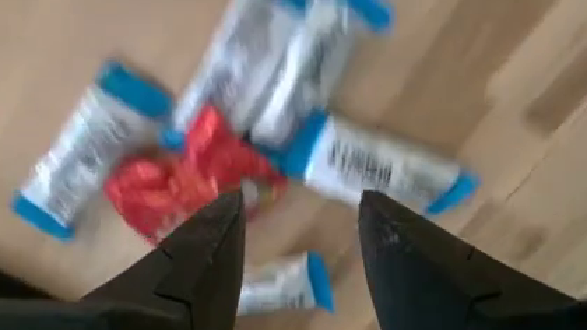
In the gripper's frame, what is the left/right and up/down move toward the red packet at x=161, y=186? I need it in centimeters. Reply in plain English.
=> The gripper should go 5.9 centimeters left and 4.0 centimeters down.
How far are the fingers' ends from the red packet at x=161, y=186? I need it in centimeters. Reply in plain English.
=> Looks like 11.8 centimeters.
